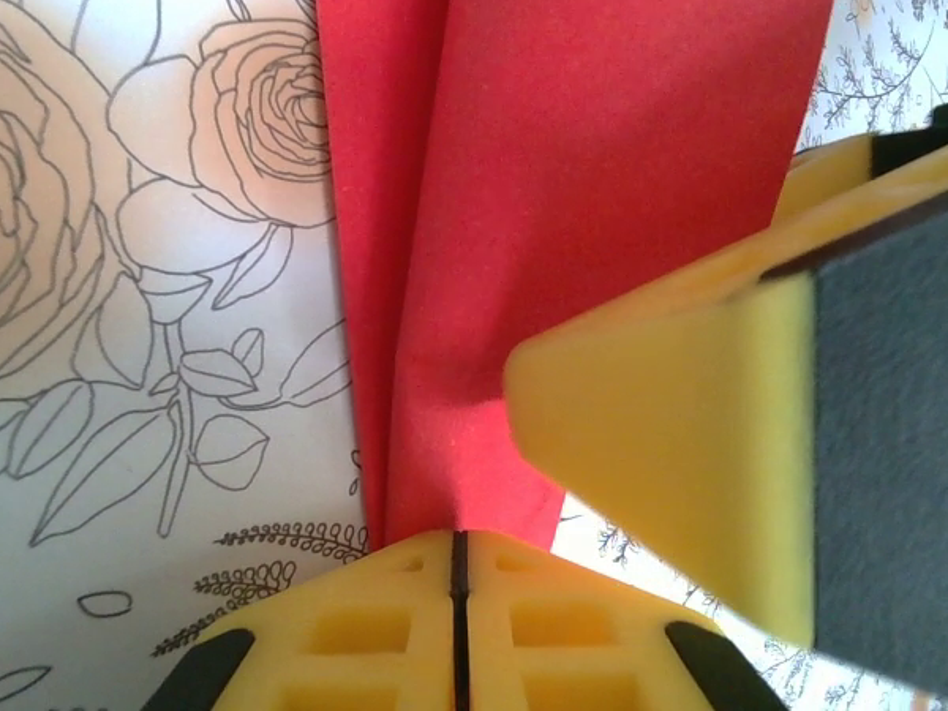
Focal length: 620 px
Query: What advance is still needed to bring the fingertips level with the red paper located at (571,188)?
Result: 0.015 m
Query: How should I move, left or right, to get my gripper in line with the red paper located at (571,188)?
A: right
B: left
Result: A: right
